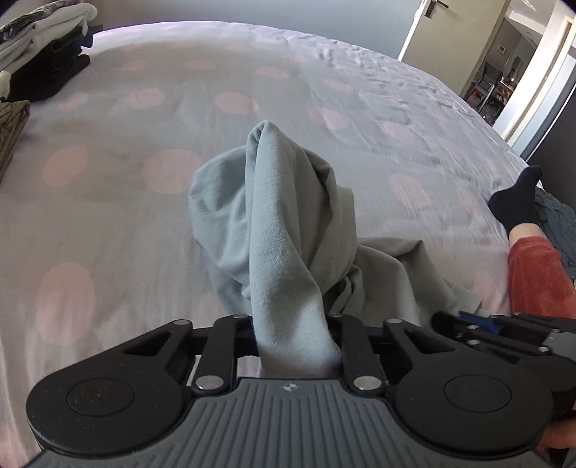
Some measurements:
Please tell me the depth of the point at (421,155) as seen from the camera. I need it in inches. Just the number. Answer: 16.5
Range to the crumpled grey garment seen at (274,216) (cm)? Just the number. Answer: 11.2
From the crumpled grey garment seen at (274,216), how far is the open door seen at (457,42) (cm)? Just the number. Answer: 239.3
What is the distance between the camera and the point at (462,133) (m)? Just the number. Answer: 0.581
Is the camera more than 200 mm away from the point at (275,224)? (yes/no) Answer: no
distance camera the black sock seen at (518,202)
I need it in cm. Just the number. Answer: 37.1
